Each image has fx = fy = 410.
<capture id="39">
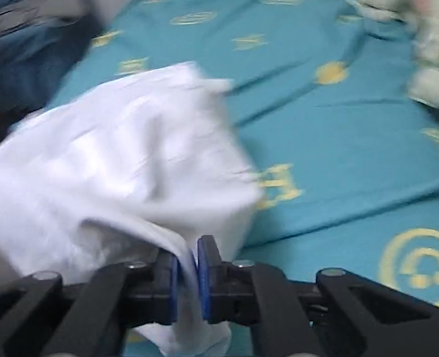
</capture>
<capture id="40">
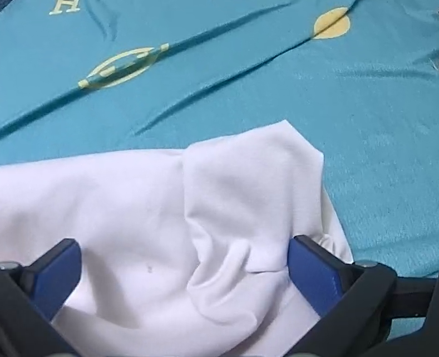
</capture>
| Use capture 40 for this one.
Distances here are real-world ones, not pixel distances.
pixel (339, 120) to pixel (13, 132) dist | 24 cm |
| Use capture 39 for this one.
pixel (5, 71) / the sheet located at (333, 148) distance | 98 cm |
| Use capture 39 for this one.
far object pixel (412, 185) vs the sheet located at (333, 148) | The sheet located at (333, 148) |
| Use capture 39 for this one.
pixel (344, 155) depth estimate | 37 cm |
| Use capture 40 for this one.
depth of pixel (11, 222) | 16 cm |
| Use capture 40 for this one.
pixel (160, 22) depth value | 38 cm |
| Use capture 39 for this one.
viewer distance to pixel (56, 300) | 8 cm |
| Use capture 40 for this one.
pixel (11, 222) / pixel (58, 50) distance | 26 cm |
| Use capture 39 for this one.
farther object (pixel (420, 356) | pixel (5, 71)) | Pixel (5, 71) |
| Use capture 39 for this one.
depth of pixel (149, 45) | 68 cm |
